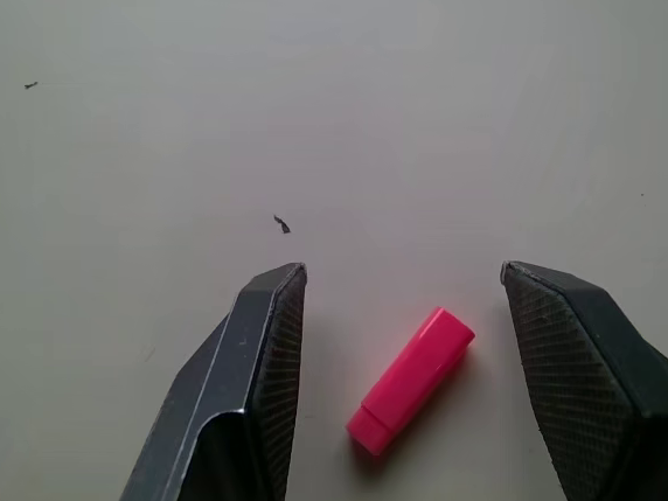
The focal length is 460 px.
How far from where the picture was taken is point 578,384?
69mm

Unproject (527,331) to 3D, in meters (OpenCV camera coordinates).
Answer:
(0.038, 0.016, 0.091)

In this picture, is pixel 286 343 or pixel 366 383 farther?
pixel 366 383

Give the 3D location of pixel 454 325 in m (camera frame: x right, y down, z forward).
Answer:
(0.027, 0.017, 0.105)

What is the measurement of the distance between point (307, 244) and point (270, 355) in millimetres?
59

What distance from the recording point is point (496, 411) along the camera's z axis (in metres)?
0.104

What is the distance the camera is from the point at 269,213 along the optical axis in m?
0.128

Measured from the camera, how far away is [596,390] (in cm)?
6.4

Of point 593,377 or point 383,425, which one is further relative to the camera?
point 383,425

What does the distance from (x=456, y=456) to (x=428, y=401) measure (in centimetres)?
1.3

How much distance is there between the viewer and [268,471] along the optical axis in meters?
0.065

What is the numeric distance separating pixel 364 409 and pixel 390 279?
32 millimetres

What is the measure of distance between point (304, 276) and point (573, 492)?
62mm

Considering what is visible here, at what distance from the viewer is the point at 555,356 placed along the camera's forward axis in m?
0.076

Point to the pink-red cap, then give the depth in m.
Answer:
(411, 378), 0.102 m

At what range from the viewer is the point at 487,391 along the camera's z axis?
10.6 centimetres

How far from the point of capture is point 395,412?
100mm
